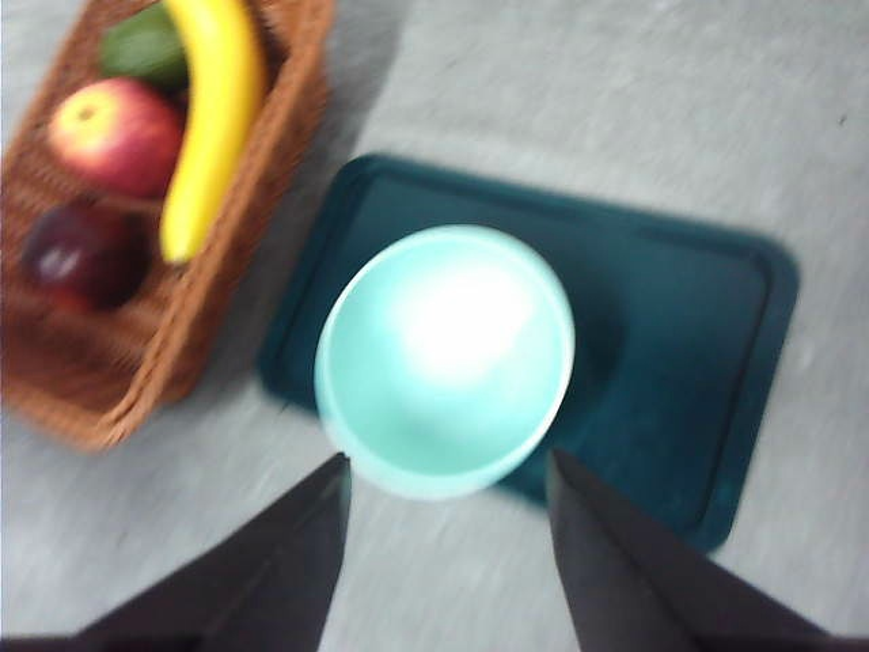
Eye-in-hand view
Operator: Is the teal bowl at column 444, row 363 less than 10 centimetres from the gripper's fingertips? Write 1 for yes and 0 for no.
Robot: 0
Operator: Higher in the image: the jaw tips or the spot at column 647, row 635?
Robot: the jaw tips
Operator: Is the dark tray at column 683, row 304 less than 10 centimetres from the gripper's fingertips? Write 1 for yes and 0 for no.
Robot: 0
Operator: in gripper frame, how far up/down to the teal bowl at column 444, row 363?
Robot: down 7.1 centimetres
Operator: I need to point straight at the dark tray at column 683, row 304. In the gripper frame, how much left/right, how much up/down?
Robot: right 12.0 centimetres and down 3.1 centimetres
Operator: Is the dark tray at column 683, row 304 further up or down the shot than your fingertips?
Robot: up
